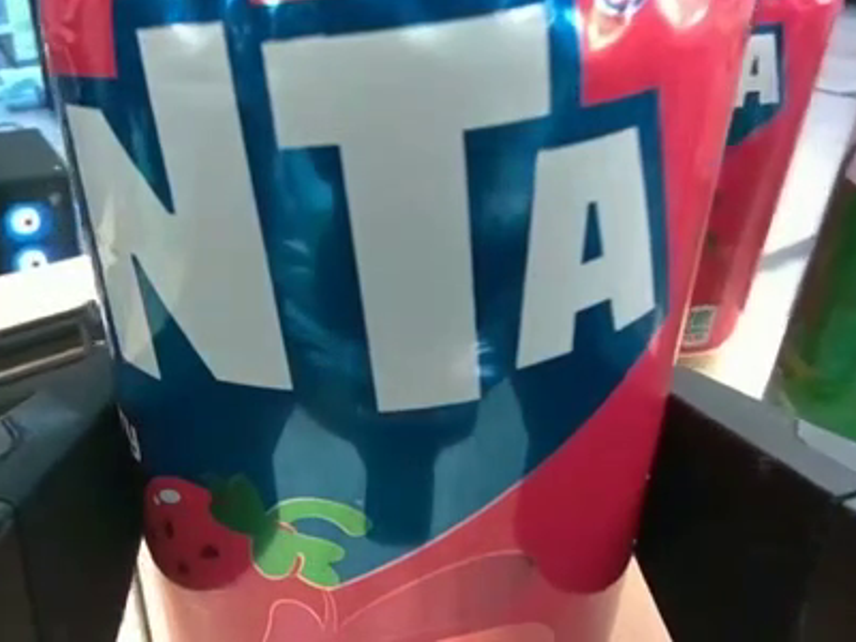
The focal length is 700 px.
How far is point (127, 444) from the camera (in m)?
0.08
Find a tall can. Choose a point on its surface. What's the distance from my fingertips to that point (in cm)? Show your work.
Where the fingertips would meet: pixel (394, 369), depth ≈ 10.9 cm
Tall can: pixel (396, 67), depth ≈ 5.2 cm
Forward = object depth − fingertip depth = 5.2 − 10.9 = -5.7 cm
Right of the fingertips ≈ -0.5 cm
Down from the fingertips ≈ -3.2 cm
Distance = √(forward² + right² + down²) = √((-5.7)² + (-0.5)² + (-3.2)²) = 6.6 cm
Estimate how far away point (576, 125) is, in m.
0.06
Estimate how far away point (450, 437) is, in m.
0.06
